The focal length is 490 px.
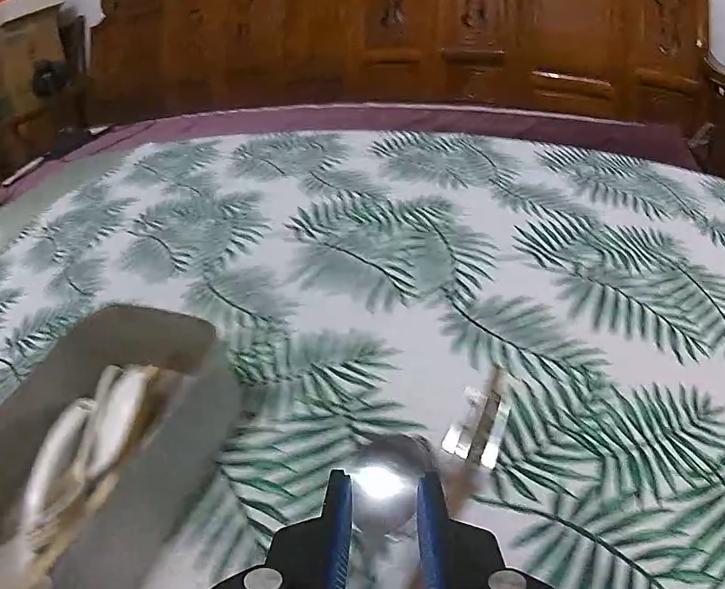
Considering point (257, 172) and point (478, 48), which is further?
point (478, 48)

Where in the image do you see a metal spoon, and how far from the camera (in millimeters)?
(383,472), 204 millimeters

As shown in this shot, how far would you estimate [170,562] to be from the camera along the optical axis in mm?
196

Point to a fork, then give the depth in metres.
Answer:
(479, 424), 0.244 metres

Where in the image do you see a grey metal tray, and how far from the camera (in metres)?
(133, 492), 0.185 metres

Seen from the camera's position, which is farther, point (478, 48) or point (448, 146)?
point (478, 48)

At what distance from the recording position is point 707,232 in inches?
15.26

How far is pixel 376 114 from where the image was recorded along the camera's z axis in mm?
1149

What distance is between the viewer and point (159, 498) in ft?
0.658

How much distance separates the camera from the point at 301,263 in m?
0.397

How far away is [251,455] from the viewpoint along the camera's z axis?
0.806ft

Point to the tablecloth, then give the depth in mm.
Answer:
(626, 309), 308 mm

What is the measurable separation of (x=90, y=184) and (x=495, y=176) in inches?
24.68

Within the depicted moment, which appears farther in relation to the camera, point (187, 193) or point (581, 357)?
point (187, 193)

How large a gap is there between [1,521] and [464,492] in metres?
0.273

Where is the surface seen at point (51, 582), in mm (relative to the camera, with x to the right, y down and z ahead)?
(-125, 106, 138)

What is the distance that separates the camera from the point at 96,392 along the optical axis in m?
0.293

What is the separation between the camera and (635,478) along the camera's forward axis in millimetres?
203

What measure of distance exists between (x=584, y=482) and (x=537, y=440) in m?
0.034

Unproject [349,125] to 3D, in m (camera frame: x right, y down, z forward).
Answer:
(-0.034, -0.400, 1.108)

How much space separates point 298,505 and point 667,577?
17.9 cm
